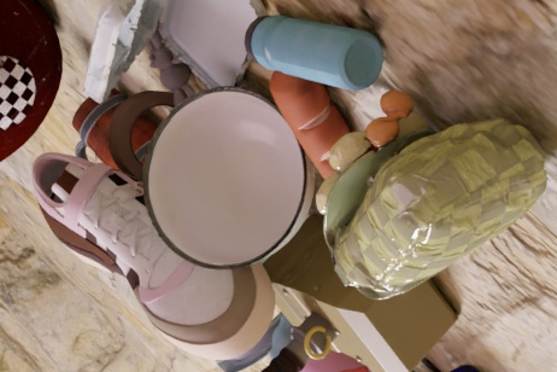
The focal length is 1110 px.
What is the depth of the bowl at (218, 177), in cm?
95.3
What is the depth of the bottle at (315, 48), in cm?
77.0
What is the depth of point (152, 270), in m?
0.953
